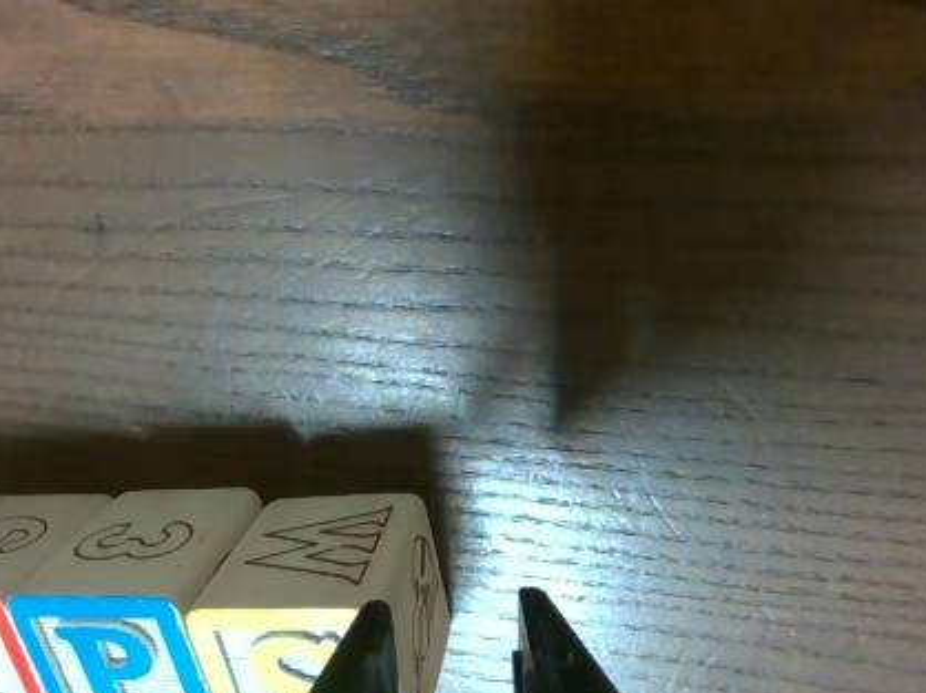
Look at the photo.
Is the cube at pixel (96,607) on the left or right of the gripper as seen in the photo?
left
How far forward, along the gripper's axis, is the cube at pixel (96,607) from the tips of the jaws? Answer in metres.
0.011
